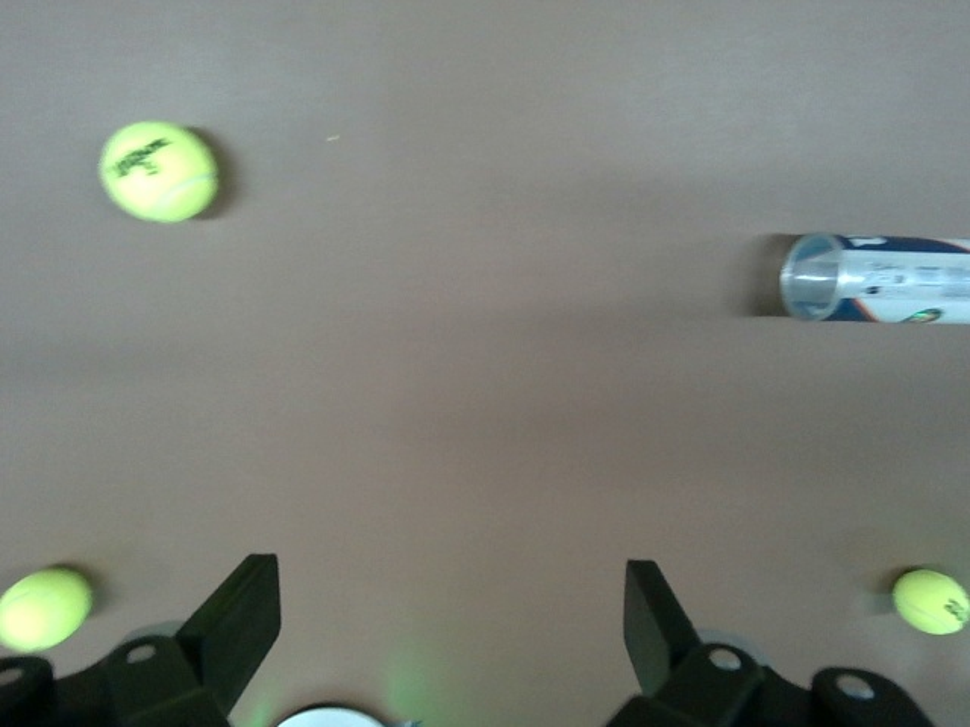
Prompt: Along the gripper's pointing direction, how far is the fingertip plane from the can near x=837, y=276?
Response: 318 millimeters

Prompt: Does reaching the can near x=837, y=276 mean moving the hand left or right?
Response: Right

